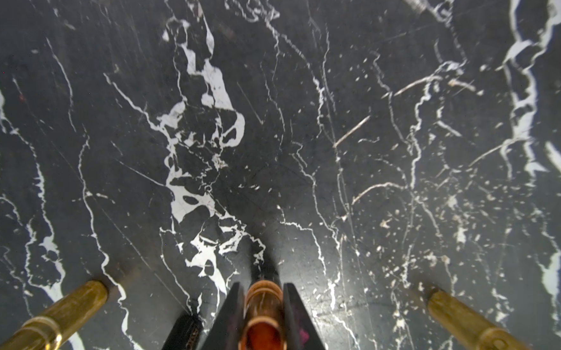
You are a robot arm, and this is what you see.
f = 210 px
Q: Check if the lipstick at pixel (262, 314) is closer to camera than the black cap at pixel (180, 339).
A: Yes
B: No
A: A: Yes
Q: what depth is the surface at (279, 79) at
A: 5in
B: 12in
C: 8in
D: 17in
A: A: 5in
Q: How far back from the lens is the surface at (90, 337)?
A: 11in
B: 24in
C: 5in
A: C: 5in
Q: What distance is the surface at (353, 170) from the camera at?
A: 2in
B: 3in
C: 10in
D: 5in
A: D: 5in
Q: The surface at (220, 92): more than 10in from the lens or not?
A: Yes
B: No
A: B: No
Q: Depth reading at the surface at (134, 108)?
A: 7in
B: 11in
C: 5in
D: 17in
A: C: 5in
